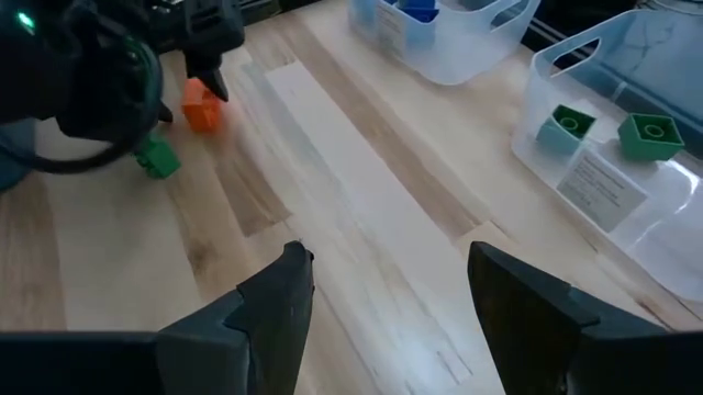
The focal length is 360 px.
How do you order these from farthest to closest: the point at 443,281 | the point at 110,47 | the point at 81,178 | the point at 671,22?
the point at 81,178 → the point at 671,22 → the point at 443,281 → the point at 110,47

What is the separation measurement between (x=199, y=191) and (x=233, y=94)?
126mm

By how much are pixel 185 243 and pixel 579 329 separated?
276mm

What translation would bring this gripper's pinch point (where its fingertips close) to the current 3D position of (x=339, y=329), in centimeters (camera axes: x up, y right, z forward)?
(-6.7, -2.1, 12.5)

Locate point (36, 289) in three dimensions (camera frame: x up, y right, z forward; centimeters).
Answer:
(-6.6, -23.5, 25.9)

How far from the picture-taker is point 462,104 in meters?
0.350

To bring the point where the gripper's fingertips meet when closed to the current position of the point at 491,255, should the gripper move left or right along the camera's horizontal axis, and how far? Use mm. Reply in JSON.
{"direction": "right", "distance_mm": 25}

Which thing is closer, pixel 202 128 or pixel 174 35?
pixel 174 35

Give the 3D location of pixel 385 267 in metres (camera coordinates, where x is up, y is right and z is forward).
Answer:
(-0.049, 0.021, 0.257)

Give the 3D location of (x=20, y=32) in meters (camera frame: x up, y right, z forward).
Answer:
(0.069, -0.139, 0.146)

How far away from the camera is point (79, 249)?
0.907 feet

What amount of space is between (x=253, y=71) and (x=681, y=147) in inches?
15.80

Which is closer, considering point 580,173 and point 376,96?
point 580,173

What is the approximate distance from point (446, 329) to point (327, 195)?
0.448 ft

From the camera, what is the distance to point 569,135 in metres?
0.245

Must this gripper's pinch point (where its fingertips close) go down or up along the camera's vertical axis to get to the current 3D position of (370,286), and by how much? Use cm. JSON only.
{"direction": "down", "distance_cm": 4.3}

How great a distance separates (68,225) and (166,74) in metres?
0.199

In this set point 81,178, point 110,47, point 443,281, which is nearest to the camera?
point 110,47

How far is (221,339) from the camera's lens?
2.14 inches

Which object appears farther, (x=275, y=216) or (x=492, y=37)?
(x=492, y=37)

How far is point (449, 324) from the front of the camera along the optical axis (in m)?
0.233

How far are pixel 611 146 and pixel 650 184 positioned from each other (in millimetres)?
45

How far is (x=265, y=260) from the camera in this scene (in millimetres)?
264

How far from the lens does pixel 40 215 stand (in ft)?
0.974

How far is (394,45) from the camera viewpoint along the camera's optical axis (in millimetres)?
383

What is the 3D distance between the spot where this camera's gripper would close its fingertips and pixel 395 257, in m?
0.155

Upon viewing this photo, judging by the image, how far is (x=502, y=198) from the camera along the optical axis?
286 mm
